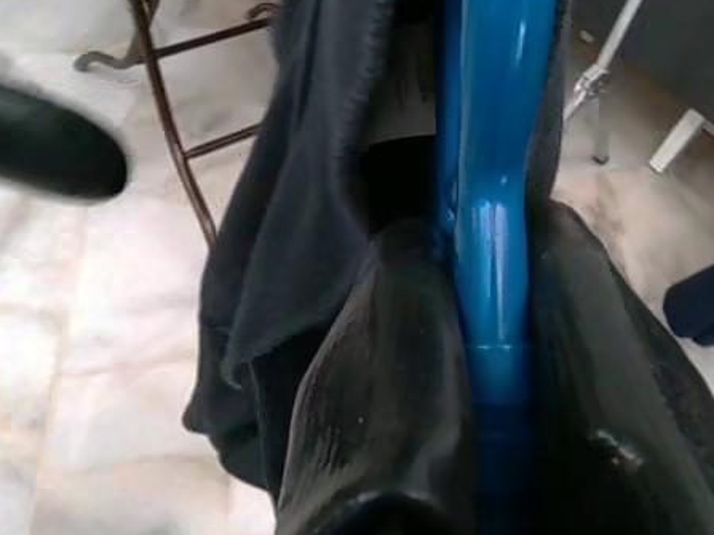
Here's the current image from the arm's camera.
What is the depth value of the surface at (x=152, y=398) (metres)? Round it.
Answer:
The surface at (x=152, y=398) sits about 0.95 metres away.
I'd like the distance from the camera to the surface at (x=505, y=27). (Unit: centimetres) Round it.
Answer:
Around 6 centimetres.
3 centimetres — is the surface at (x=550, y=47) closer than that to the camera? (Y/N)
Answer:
N
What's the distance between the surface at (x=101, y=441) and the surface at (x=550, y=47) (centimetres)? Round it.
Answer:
About 95 centimetres apart.
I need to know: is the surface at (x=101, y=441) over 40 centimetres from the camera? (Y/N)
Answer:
Y
